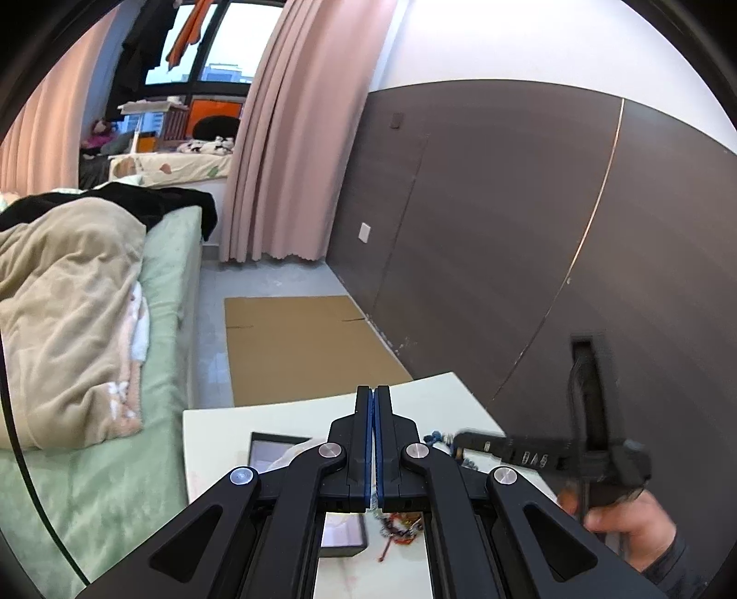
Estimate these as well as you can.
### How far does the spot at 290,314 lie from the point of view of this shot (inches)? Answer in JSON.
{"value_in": 51.3}

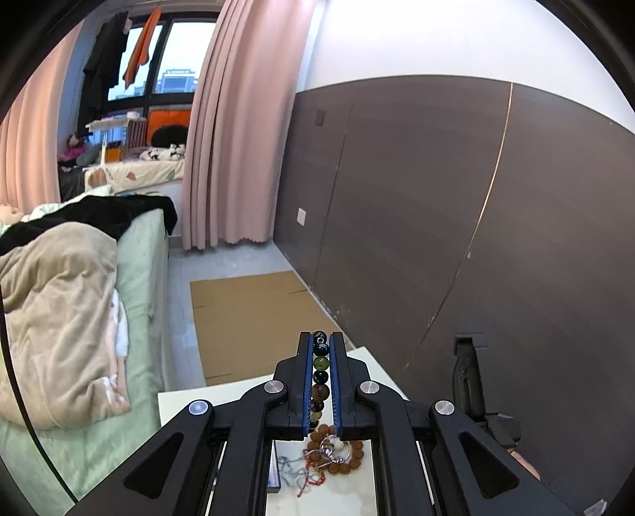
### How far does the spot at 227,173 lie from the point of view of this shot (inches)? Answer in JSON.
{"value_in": 55.4}

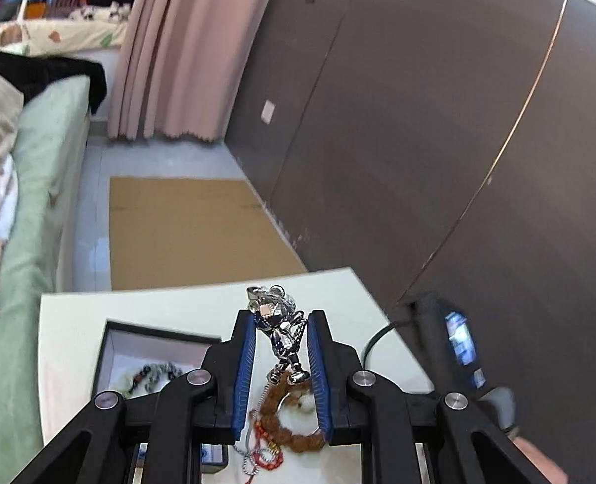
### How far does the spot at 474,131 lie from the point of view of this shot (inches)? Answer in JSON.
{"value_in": 23.7}

